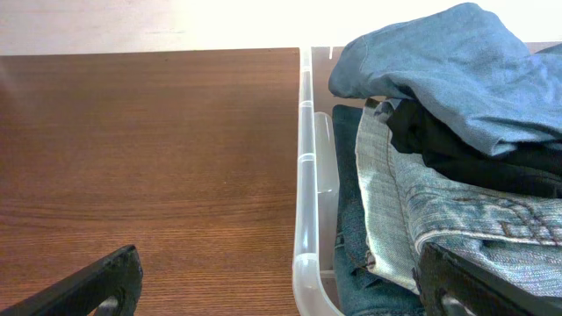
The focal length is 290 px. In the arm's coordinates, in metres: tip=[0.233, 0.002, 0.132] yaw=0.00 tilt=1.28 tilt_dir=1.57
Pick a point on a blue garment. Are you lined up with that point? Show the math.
Blue garment: at (448, 60)
Where the gripper would land if lowered straight down: below the picture
Offset right in the picture ≈ 0.113 m
Offset up in the picture ≈ 0.142 m
Picture right, in the arm's axes = (cos(yaw), sin(yaw)) = (cos(0.00), sin(0.00)) = (1.000, 0.000)
Picture up, in the arm's axes = (-sin(yaw), cos(yaw)) = (0.000, 1.000)
Move = offset right × picture right + offset up × picture up = 0.113 × (1.000, 0.000) + 0.142 × (0.000, 1.000) = (0.113, 0.142) m
New position = tip + move = (0.233, 0.002) + (0.113, 0.142) = (0.346, 0.144) m
Distance to move = √(0.113² + 0.142²) = 0.181 m
Lined up (within 0.02 m)? 0.181 ≥ 0.02, so no
